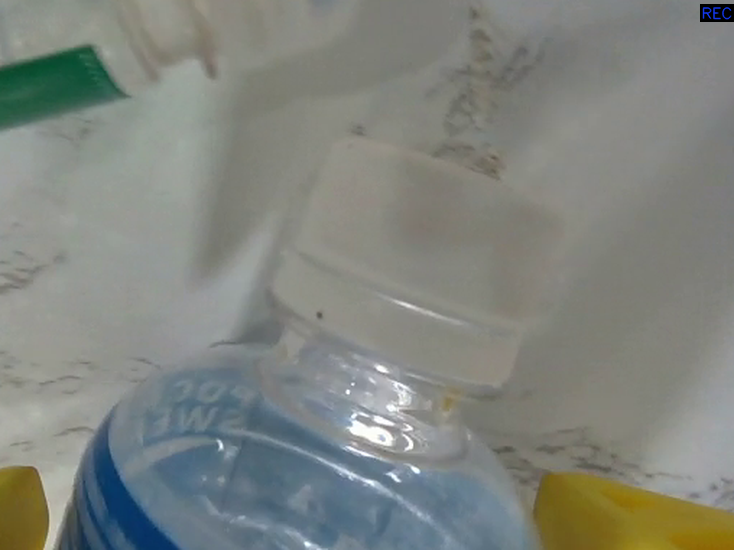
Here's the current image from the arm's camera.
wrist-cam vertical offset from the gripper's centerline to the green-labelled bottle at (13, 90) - 2.6 in up.
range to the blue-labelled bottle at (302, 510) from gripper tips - 0.5 in.
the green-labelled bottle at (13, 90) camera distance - 2.4 in.
